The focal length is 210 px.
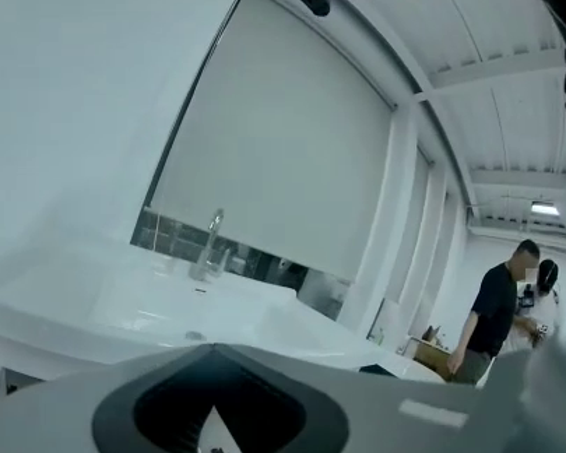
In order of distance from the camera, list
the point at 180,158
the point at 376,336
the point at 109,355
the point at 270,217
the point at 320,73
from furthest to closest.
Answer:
the point at 376,336 > the point at 320,73 > the point at 270,217 > the point at 180,158 > the point at 109,355

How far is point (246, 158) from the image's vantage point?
0.985 meters

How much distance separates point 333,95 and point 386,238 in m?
1.057

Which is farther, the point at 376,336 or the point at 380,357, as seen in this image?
the point at 376,336

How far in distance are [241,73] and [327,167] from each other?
719mm

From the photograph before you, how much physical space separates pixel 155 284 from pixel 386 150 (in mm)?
1939

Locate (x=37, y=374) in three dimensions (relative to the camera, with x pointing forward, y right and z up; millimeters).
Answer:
(120, -328, -217)

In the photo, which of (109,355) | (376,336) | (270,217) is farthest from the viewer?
(376,336)

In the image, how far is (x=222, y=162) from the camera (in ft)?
2.996

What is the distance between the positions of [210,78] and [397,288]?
2.451 meters

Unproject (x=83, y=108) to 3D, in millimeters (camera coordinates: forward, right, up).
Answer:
(422, -590, 404)

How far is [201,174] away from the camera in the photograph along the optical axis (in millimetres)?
858

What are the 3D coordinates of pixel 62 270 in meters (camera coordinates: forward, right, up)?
(0.280, -0.459, -0.091)

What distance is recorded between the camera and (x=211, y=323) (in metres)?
0.620

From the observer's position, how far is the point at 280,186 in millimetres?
1116

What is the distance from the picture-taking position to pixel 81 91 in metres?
0.410

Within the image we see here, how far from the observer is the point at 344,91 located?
4.636ft

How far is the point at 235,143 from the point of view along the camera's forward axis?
0.944 m

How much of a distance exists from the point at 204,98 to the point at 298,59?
710 mm

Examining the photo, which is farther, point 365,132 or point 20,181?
point 365,132

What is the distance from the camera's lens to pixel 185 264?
66.6 cm

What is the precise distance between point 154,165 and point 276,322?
2.248 ft

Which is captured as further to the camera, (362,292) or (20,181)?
(362,292)
